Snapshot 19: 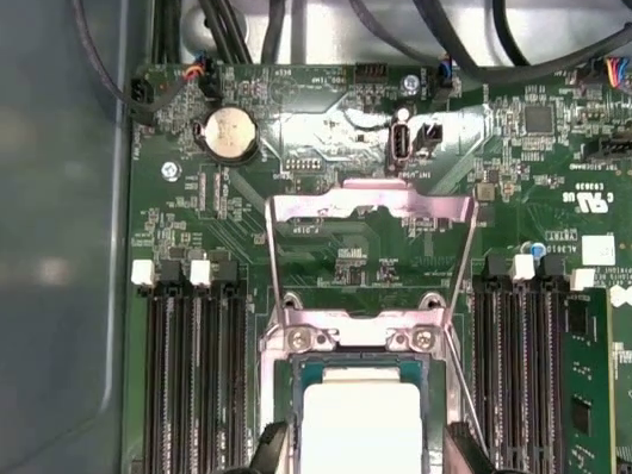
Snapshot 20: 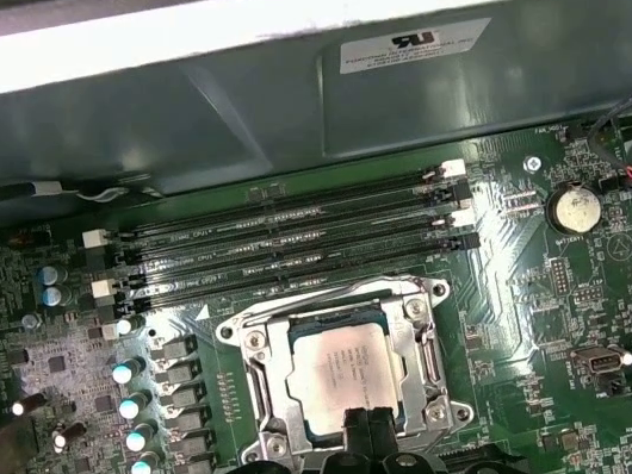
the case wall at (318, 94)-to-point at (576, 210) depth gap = 8.0 centimetres.
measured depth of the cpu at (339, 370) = 20.0 centimetres.
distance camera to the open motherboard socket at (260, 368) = 20.4 centimetres.
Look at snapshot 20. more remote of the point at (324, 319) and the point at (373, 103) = The point at (324, 319).
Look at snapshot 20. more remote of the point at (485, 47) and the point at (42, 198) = The point at (42, 198).
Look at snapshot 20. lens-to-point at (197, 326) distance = 21.0 centimetres.
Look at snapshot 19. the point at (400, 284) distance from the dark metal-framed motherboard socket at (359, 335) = 2.6 centimetres.
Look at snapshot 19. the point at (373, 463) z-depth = 17.0 centimetres.
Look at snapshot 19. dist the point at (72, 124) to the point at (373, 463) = 15.5 centimetres.
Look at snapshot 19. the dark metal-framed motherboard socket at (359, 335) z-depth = 17.5 centimetres.
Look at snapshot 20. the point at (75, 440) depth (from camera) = 20.8 centimetres.
